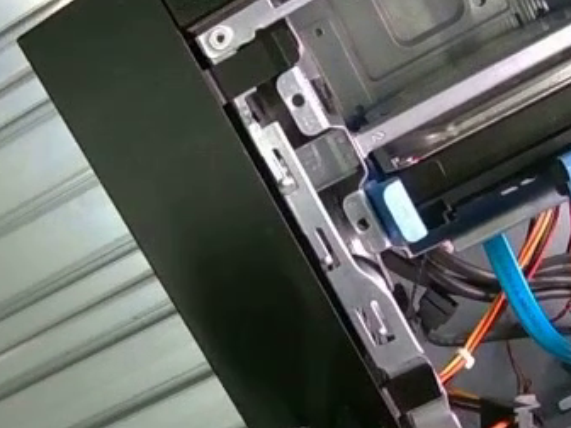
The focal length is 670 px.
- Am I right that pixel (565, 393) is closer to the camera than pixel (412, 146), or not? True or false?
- false
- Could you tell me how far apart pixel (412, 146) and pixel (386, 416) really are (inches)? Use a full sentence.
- The real-world distance between pixel (412, 146) and pixel (386, 416) is approximately 2.8 inches.
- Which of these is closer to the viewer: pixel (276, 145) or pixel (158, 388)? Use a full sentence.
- When pixel (276, 145) and pixel (158, 388) are compared by distance to the camera, the closer is pixel (276, 145).
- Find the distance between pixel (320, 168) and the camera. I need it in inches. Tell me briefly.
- Looking through the camera, pixel (320, 168) is about 7.2 inches away.
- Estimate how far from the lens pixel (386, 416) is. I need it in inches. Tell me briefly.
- The scene depth at pixel (386, 416) is 6.8 inches.
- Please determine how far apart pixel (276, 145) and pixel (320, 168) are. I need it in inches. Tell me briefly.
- Going straight from pixel (276, 145) to pixel (320, 168) covers 0.9 inches.
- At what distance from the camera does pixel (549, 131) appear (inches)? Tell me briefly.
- The range from the camera to pixel (549, 131) is 6.9 inches.
